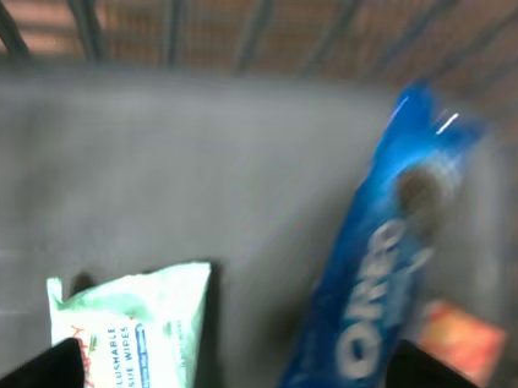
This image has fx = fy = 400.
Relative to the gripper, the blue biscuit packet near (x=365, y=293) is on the right.
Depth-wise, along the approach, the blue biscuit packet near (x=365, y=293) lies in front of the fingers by 0.104 meters.
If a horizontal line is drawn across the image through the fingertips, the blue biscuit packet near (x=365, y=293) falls above it.
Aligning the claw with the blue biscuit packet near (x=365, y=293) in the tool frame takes 0.072 meters right and 0.057 meters down.
